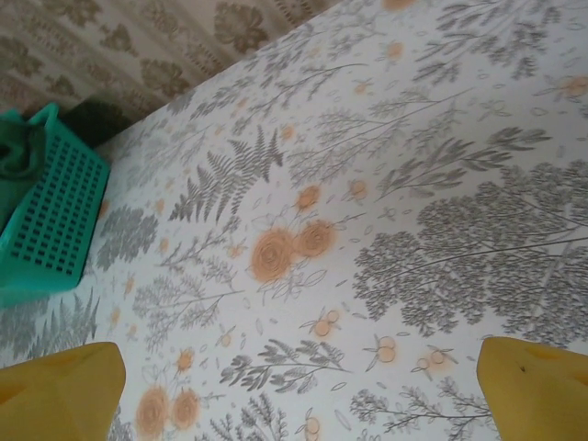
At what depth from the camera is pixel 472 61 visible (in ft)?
0.85

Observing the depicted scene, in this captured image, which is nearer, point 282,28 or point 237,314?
point 237,314

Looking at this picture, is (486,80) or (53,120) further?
(53,120)

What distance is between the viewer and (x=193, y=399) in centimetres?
28.6

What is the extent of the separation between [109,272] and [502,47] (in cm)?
45.1

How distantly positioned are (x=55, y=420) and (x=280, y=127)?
0.31 m

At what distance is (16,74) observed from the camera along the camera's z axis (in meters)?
0.50

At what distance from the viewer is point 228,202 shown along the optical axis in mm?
354

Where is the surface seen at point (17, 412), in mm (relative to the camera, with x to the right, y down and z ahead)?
(-48, 33, 61)

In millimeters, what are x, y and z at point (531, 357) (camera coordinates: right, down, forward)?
(50, 29, 76)

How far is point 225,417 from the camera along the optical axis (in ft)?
0.86

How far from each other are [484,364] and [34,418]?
99mm

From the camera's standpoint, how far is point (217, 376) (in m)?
0.28

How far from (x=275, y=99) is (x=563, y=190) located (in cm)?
27.0

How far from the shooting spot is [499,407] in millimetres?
86

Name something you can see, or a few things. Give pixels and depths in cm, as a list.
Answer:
- basket (50,220): 43.7 cm

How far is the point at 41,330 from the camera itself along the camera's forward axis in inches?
18.58

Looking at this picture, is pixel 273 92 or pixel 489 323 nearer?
pixel 489 323
